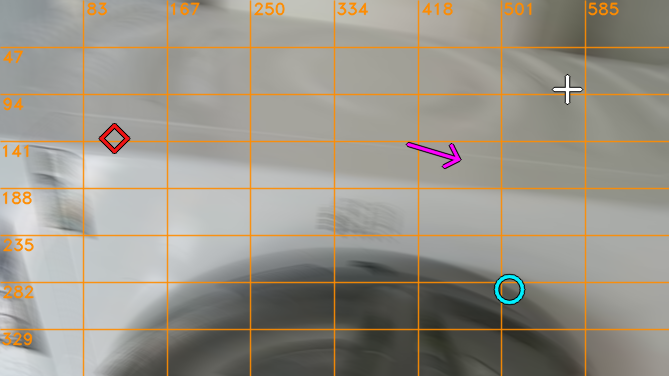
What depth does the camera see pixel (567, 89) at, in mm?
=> Around 674 mm
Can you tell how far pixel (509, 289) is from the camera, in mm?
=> Around 453 mm
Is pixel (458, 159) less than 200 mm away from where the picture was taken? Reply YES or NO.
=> NO
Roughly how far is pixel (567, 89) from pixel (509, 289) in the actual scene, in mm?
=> Around 328 mm
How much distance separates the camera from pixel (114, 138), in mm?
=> Around 451 mm
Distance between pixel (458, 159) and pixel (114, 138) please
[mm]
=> Around 269 mm
